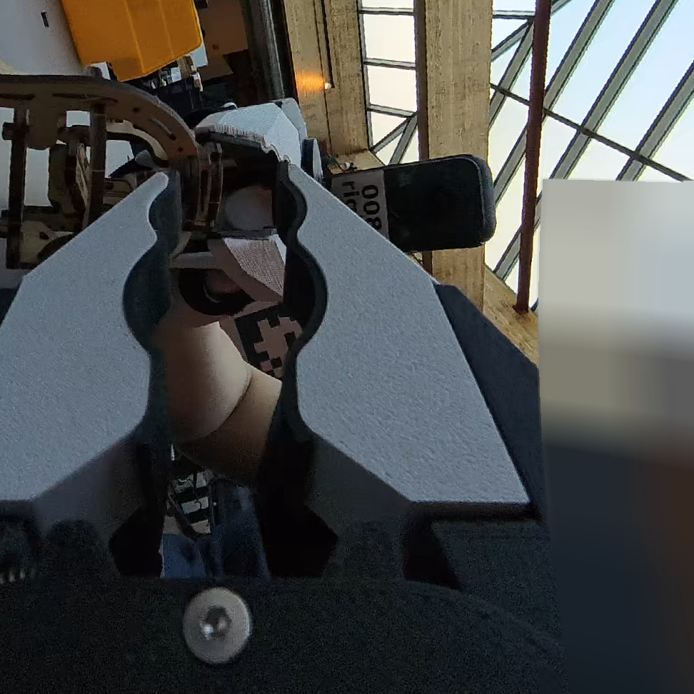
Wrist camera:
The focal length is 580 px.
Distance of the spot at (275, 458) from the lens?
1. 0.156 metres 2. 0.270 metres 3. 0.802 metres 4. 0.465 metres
4
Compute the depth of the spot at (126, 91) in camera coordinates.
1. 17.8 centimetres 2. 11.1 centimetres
2
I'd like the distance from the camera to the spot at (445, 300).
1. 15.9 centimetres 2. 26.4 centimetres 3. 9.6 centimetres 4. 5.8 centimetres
3
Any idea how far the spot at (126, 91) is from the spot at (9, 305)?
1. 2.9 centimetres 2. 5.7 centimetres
2
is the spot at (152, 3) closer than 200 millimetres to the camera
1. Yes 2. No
2
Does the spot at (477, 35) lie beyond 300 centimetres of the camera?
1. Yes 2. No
1
